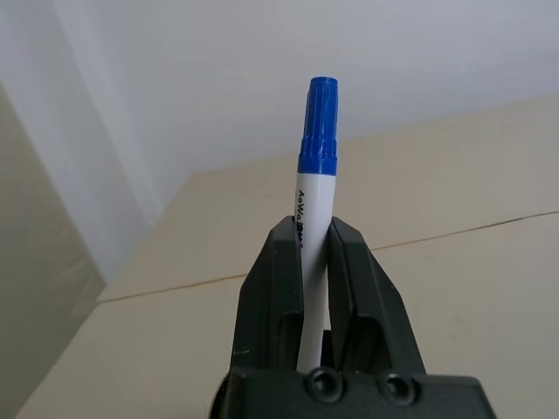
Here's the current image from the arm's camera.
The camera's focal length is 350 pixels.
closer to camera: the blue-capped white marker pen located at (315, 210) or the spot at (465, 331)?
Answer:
The blue-capped white marker pen located at (315, 210)
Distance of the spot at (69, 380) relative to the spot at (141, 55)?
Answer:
74.5 centimetres
